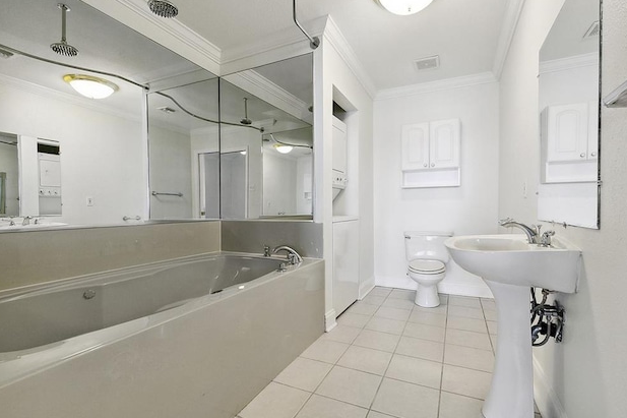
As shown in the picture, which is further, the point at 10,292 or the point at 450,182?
the point at 450,182

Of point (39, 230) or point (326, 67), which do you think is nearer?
point (39, 230)

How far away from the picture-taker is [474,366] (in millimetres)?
1677

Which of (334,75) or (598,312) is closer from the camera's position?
(598,312)

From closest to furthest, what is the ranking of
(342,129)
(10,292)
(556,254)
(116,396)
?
(116,396) → (556,254) → (10,292) → (342,129)

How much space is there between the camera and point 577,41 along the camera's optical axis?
3.42 feet

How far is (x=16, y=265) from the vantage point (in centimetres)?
141

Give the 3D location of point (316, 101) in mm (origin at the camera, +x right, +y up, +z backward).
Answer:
(24, 848, -2201)

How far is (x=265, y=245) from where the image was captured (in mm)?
2413

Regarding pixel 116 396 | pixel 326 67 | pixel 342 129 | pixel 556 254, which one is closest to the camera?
pixel 116 396

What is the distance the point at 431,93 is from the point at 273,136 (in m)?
1.88

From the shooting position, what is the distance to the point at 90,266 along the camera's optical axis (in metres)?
1.70

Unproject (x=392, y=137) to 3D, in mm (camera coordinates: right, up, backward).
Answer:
(951, 853, -3339)

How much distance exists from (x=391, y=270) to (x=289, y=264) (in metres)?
1.76

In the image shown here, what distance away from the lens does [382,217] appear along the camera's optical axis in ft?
11.1

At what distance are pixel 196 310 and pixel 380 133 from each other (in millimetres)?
2916

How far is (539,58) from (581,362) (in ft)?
4.81

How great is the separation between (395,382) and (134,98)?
8.49ft

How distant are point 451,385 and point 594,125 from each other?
4.54 feet

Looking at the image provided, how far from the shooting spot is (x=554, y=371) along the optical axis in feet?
4.08

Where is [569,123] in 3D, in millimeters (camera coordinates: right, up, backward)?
(1040, 347, -1124)

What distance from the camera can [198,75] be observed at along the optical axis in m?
2.57

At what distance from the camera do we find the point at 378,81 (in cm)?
312
